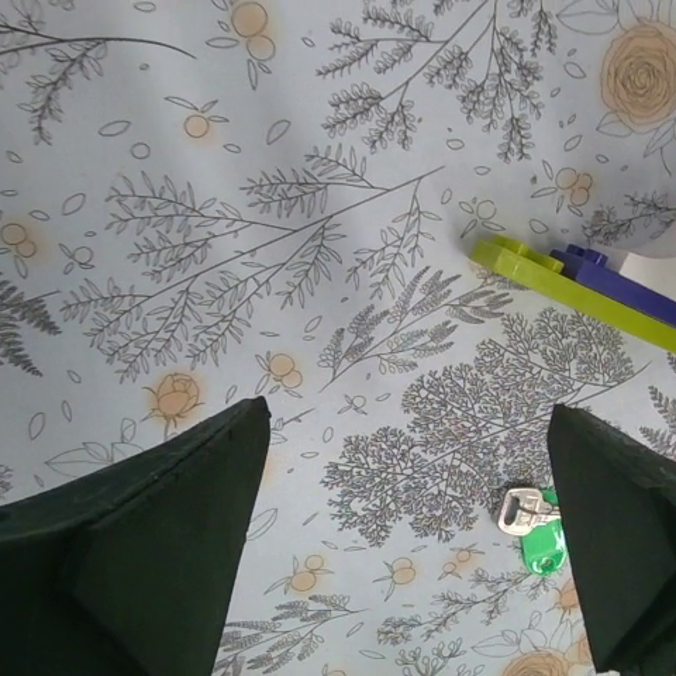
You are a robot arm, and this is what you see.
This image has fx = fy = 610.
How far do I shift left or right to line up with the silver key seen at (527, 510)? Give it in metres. 0.057m right
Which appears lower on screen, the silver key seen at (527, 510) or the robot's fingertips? the silver key seen at (527, 510)
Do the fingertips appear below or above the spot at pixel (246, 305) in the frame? below
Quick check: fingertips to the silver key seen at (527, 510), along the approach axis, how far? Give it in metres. 0.043m
